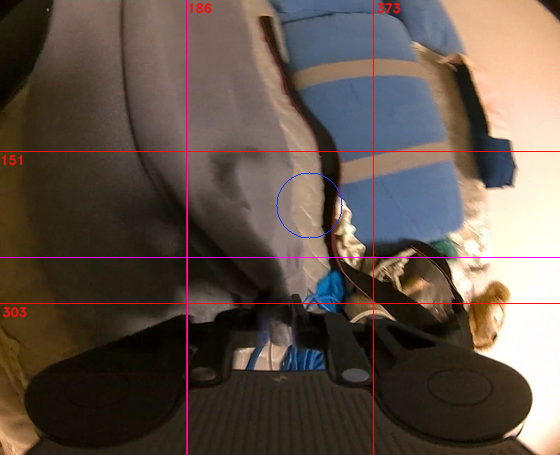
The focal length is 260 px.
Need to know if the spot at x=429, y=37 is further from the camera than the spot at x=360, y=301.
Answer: Yes.
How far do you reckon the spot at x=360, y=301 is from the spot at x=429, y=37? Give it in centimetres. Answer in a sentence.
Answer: I'd say 79 cm.
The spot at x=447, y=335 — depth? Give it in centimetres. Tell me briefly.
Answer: About 38 cm from the camera.
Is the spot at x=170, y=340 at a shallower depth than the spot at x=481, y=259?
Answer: Yes.
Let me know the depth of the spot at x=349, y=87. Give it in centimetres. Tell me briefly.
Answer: Roughly 47 cm.
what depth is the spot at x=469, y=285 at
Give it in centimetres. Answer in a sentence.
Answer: The depth is 50 cm.
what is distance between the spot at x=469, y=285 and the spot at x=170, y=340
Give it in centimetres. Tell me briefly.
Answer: Looks like 67 cm.
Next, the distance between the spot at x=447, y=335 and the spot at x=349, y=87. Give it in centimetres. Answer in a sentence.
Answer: I'd say 53 cm.
